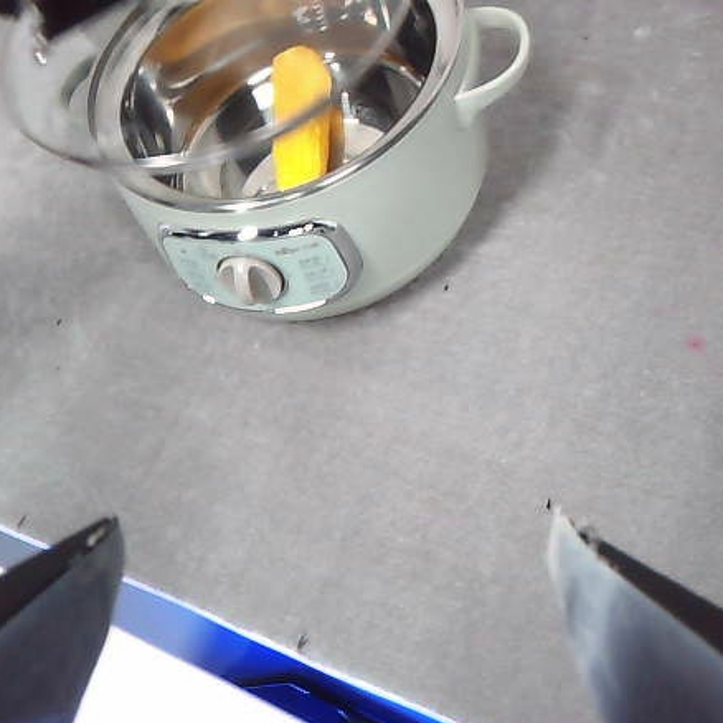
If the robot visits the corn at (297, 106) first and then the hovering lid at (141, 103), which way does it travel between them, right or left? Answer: left
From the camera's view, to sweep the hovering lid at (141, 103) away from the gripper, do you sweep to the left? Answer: yes
